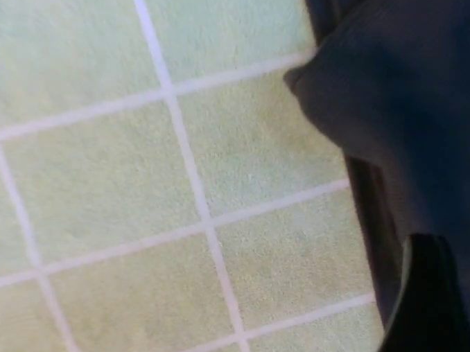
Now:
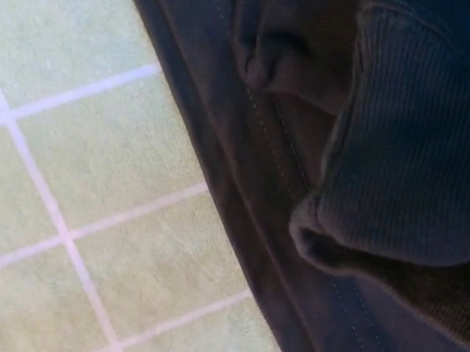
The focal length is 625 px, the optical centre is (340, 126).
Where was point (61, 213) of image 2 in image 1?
[240, 314]
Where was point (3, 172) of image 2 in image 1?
[194, 274]
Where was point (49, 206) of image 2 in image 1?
[230, 307]
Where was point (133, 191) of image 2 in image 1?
[307, 298]
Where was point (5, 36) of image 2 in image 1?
[214, 149]
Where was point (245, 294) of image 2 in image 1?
out of view
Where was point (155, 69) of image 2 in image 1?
[343, 185]
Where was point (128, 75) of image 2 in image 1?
[318, 189]
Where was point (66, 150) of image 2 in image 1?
[253, 256]
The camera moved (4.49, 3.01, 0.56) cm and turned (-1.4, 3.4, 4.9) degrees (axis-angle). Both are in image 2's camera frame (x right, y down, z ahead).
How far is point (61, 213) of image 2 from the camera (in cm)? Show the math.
Same point in image 1: (240, 314)
Lens distortion: small
Without the rotation = (240, 314) rotated by (1.4, -3.4, -4.9) degrees = (218, 309)
Parallax in x = 218 − 61 = 157 px
Pixels from centre = 218 − 340 = -122 px
Depth = (focal length × move right − pixels from centre × move ahead) ÷ parallax = (625 × 4.49 − (-122) × 0.56) ÷ 157 = (2806.25 − (-68.32)) ÷ 157 = 2874.57 ÷ 157 = 18.3 cm
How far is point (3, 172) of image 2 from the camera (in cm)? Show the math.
Same point in image 1: (194, 274)
Lens distortion: small
Without the rotation = (194, 274) rotated by (1.4, -3.4, -4.9) degrees = (168, 274)
Parallax in x = 168 − 3 = 165 px
Pixels from centre = 168 − 340 = -172 px
Depth = (focal length × move right − pixels from centre × move ahead) ÷ parallax = (625 × 4.49 − (-172) × 0.56) ÷ 165 = (2806.25 − (-96.32)) ÷ 165 = 2902.57 ÷ 165 = 17.6 cm
